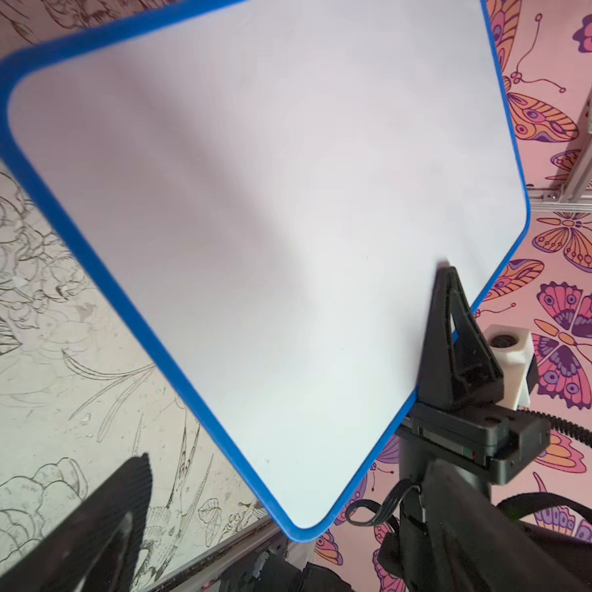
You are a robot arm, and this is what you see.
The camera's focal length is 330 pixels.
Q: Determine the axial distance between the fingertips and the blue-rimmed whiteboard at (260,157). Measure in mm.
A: About 74 mm
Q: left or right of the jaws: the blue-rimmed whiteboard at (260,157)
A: Left
